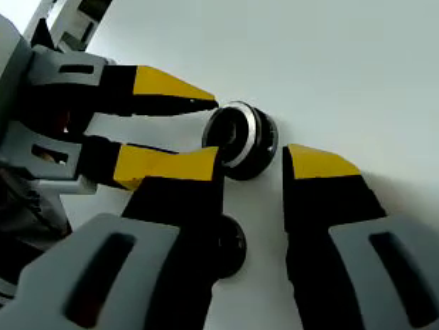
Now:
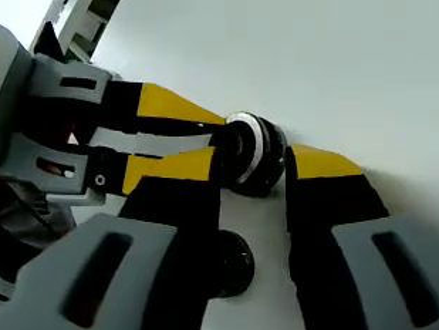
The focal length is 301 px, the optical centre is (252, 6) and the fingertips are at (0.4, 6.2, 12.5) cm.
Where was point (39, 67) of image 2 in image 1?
[37, 57]
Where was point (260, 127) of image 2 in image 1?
[253, 115]
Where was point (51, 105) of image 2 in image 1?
[50, 92]
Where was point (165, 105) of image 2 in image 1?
[159, 85]
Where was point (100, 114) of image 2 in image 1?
[97, 97]
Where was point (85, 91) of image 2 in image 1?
[84, 76]
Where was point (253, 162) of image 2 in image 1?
[245, 149]
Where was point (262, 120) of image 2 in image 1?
[255, 109]
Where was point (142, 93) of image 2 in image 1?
[137, 75]
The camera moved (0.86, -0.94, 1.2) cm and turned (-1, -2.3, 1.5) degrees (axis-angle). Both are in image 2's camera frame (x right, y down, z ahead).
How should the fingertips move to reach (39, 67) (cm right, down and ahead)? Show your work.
Same point in image 1: (37, 57)
Lens distortion: too large to triangulate
Estimated depth: about 14.7 cm
Right of the camera: about -13.0 cm
Down from the camera: about 3.7 cm
From the fingertips = (right, down, depth) - fingertips = (-13.0, 3.7, 14.7) - (0.4, 6.2, 12.5) = (-13.4, -2.5, 2.2) cm
Between the fingers? no
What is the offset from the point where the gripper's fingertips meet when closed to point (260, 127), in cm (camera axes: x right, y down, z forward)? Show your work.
Same point in image 1: (253, 115)
Lens distortion: too large to triangulate
Estimated depth: about 13.2 cm
Right of the camera: about 0.4 cm
Down from the camera: about 5.6 cm
From the fingertips = (right, down, depth) - fingertips = (0.4, 5.6, 13.2) - (0.4, 6.2, 12.5) = (0.0, -0.6, 0.7) cm
Between the fingers? maybe
